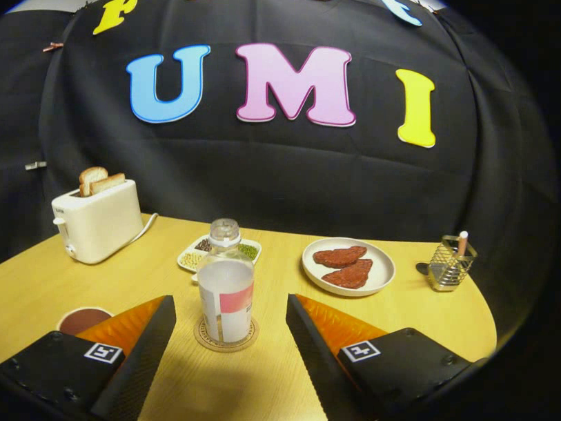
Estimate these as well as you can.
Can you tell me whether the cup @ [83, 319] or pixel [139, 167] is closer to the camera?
the cup @ [83, 319]
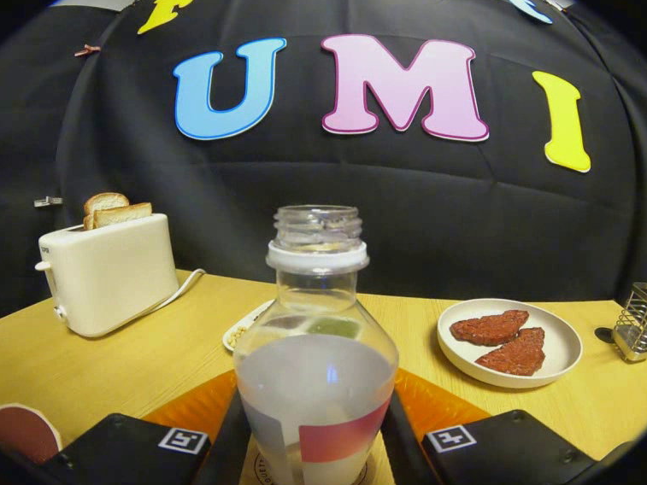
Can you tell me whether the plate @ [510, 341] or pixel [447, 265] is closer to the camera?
the plate @ [510, 341]
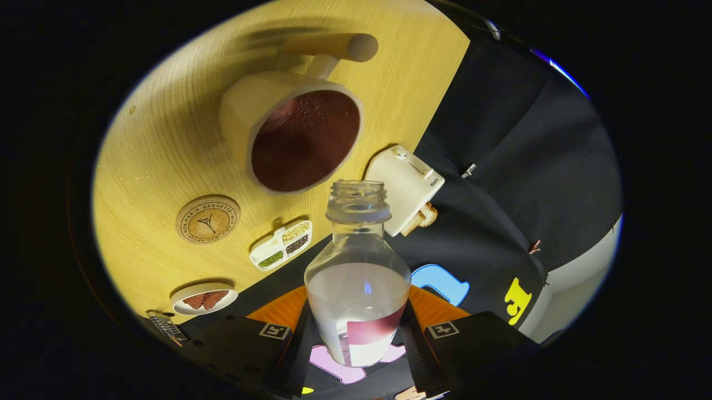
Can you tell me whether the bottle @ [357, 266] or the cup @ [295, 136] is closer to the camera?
the bottle
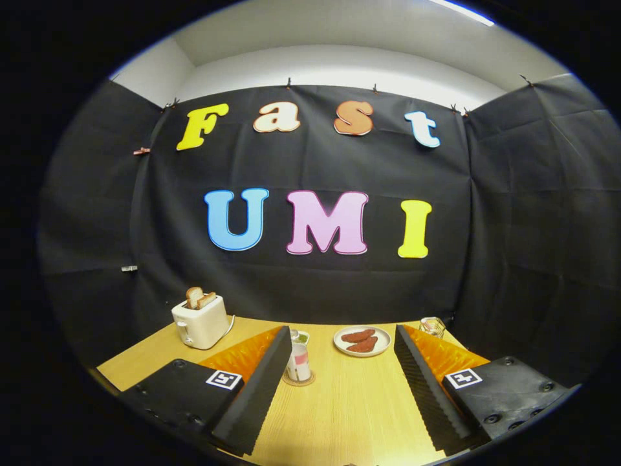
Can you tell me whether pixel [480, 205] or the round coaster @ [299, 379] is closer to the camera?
the round coaster @ [299, 379]
